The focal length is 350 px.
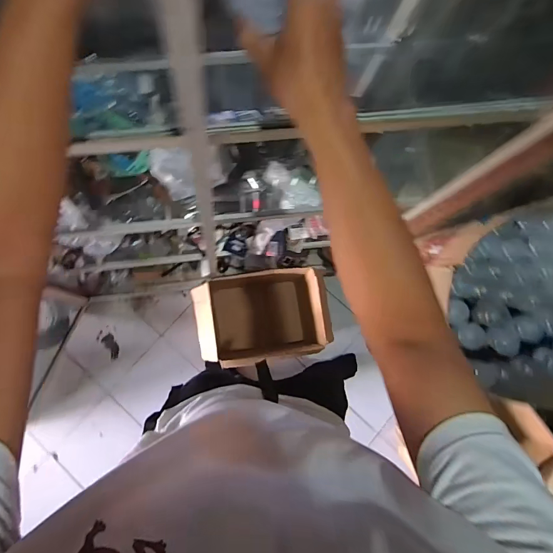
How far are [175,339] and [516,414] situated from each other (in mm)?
1334

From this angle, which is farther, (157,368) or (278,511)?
(157,368)

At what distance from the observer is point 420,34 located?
0.83 metres

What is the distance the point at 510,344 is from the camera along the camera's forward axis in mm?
937

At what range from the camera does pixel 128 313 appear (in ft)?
4.74

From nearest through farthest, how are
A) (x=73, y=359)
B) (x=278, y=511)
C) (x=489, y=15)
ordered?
1. (x=278, y=511)
2. (x=489, y=15)
3. (x=73, y=359)

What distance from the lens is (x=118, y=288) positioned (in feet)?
4.29

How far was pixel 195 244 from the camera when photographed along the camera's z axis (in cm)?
100.5

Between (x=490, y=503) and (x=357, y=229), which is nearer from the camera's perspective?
(x=490, y=503)

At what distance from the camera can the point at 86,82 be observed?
2.653 feet

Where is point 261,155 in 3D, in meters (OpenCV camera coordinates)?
(-0.049, -0.350, 1.009)

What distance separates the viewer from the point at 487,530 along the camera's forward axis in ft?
0.78

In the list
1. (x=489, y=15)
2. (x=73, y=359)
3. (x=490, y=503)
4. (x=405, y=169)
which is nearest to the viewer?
(x=490, y=503)

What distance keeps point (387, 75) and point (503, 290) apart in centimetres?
61.4

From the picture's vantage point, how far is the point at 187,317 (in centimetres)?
149.2

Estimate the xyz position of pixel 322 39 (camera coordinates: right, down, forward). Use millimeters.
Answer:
(37, -200, 299)

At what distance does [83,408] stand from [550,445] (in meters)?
1.73

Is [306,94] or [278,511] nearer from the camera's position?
[278,511]

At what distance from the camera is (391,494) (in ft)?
1.00

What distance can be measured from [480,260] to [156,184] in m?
0.87

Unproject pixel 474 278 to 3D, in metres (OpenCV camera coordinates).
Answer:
(0.491, 0.001, 0.953)

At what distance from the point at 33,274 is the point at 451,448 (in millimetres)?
325

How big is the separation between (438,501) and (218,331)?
131.2 centimetres
